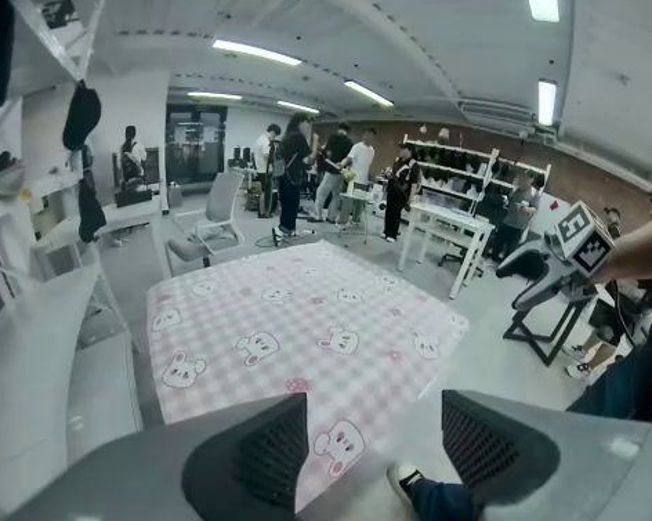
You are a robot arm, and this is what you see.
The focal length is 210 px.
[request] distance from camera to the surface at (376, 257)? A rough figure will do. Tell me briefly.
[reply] I'd estimate 252 centimetres.
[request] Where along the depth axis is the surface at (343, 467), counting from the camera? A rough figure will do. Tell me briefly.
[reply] I'd estimate 23 centimetres.
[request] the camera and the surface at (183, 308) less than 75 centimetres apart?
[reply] Yes
